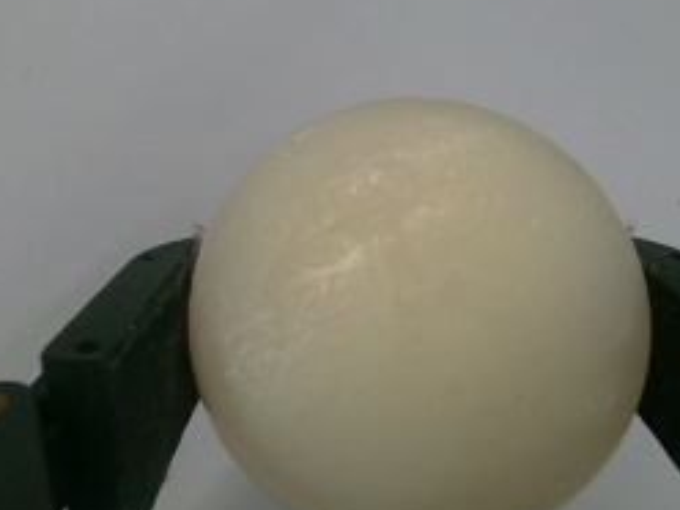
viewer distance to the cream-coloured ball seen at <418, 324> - 72 millimetres
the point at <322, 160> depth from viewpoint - 81 millimetres
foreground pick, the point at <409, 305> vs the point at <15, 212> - the point at <409, 305>
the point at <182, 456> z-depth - 157 millimetres
